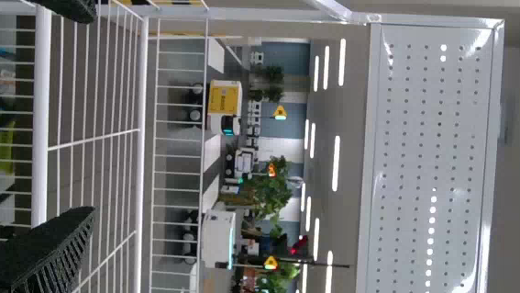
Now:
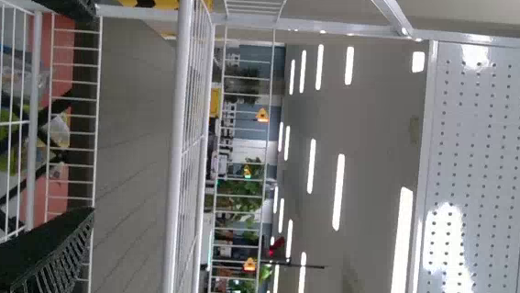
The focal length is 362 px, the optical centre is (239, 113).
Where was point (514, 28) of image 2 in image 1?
out of view
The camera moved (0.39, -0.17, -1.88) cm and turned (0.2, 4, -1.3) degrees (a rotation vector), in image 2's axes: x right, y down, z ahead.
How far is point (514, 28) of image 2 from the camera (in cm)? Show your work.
Same point in image 1: out of view, so can't triangulate
Estimated depth ≈ 155.0 cm
